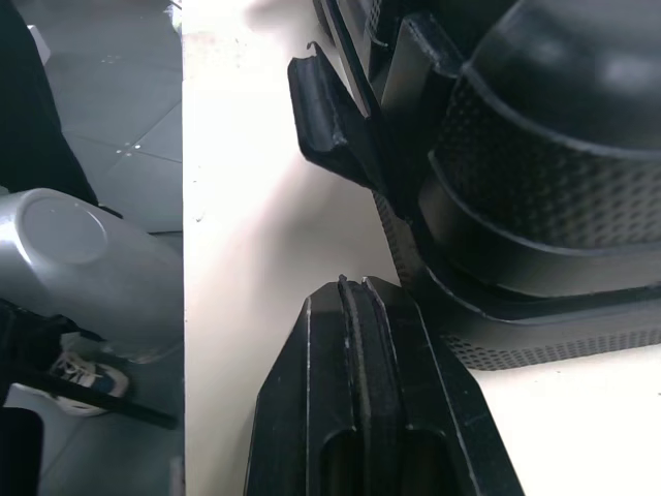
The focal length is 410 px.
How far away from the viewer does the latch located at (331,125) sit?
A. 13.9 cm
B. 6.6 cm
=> B
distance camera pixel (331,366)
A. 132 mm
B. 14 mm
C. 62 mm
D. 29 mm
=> C
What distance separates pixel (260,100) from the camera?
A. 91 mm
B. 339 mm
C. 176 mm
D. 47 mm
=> C
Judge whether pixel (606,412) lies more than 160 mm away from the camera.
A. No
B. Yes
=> A
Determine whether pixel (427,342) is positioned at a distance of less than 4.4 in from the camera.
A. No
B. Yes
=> B
